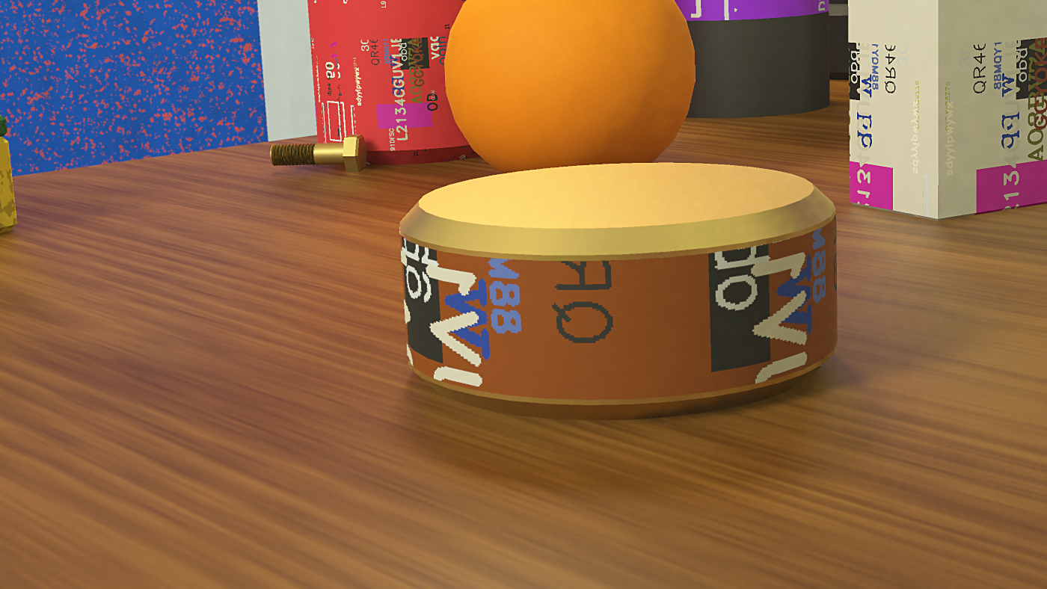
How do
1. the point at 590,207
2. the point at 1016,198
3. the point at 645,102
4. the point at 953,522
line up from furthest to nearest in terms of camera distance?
the point at 645,102 → the point at 1016,198 → the point at 590,207 → the point at 953,522

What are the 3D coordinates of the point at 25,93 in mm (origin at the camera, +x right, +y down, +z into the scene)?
(-896, -361, 3232)

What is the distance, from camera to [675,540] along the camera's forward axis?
0.856 feet

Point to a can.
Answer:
(620, 288)

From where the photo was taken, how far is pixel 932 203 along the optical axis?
0.495 m

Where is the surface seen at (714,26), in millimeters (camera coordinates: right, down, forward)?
(78, -109, 733)

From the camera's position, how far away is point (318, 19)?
2.140 ft

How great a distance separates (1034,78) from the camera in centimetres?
50.2

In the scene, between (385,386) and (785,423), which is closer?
(785,423)

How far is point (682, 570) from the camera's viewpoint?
9.80 inches

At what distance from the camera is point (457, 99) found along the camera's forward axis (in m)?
0.564

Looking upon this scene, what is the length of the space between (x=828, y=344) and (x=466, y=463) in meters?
0.080

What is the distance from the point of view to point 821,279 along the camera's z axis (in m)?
0.333

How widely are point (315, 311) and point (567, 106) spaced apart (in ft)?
0.487

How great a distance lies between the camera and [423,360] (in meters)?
0.340

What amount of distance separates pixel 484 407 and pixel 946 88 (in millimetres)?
212

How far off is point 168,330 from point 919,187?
0.702ft

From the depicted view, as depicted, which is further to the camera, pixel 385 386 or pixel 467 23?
pixel 467 23
